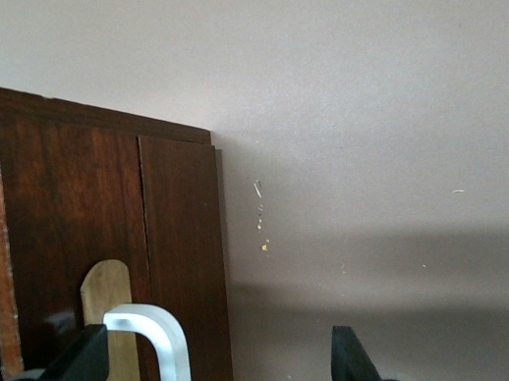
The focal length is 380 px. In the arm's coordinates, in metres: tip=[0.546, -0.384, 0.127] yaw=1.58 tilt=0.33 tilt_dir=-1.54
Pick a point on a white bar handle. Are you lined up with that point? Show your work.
White bar handle: at (163, 359)
Spot straight below the gripper: (289, 254)
Offset right in the image ≈ -0.017 m
Offset up in the image ≈ -0.005 m
Image right, in the arm's axes = (cos(yaw), sin(yaw)) = (cos(1.58), sin(1.58)) = (-0.009, 1.000)
Image up, in the arm's axes = (-sin(yaw), cos(yaw)) = (-1.000, -0.009)
Move = offset right × image right + offset up × image up = -0.017 × (-0.009, 1.000) + (-0.005) × (-1.000, -0.009) = (0.005, -0.017) m
New position = tip + move = (0.546, -0.384) + (0.005, -0.017) = (0.551, -0.401) m
Length of the move = √(0.005² + (-0.017)²) = 0.018 m
Lined up (within 0.02 m)? 0.018 < 0.02, so yes
